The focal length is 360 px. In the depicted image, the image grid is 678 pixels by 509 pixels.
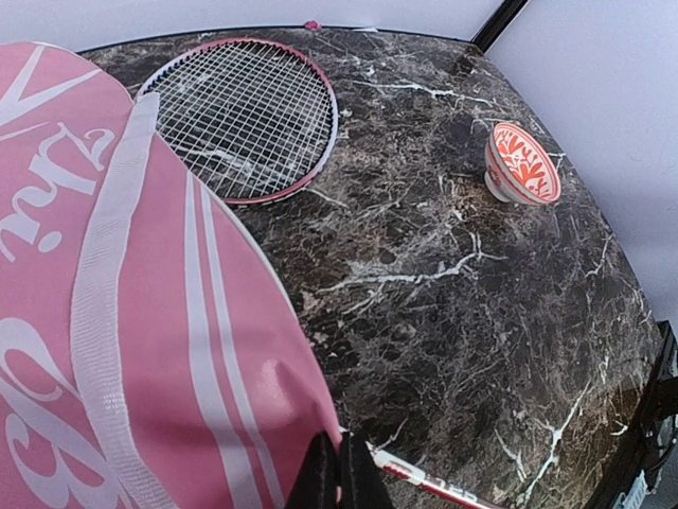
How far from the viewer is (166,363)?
0.138 m

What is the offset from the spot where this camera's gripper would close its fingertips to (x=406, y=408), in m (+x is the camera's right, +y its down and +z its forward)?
(0.057, 0.065, 0.171)

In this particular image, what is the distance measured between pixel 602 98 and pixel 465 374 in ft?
2.054

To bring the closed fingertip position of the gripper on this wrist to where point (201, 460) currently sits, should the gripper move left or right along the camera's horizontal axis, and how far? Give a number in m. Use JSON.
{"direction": "left", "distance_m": 0.057}

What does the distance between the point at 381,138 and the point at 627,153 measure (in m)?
0.538

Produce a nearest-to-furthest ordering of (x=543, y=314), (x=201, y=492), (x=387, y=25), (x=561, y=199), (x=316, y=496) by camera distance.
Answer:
(x=316, y=496), (x=201, y=492), (x=543, y=314), (x=561, y=199), (x=387, y=25)

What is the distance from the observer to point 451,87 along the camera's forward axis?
19.56 inches

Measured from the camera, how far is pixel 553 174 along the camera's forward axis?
39.5 centimetres

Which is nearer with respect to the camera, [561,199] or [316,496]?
[316,496]

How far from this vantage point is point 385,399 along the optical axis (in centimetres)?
26.0

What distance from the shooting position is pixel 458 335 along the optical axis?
30.8cm

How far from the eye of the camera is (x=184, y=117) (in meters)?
0.301

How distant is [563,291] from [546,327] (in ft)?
0.238

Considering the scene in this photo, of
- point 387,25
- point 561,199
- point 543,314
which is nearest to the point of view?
point 543,314

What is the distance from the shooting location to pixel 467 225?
1.221 feet

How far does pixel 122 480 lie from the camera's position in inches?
5.08

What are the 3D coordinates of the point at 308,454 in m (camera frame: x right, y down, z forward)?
(-0.005, 0.048, 0.079)

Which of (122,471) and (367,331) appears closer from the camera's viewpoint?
(122,471)

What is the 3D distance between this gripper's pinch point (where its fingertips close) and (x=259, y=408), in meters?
0.045

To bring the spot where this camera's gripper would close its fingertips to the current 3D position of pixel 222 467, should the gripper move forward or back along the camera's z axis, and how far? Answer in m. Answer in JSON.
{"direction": "forward", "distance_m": 0.039}

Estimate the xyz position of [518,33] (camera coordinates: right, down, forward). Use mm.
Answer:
(410, -482, 615)

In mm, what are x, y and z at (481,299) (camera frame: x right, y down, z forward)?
(149, 43, 336)

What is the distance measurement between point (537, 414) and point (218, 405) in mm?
323

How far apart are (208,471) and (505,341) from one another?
0.299 meters

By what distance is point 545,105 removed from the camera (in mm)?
635

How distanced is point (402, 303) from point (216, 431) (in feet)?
0.665

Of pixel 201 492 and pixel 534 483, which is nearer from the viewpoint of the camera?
pixel 201 492
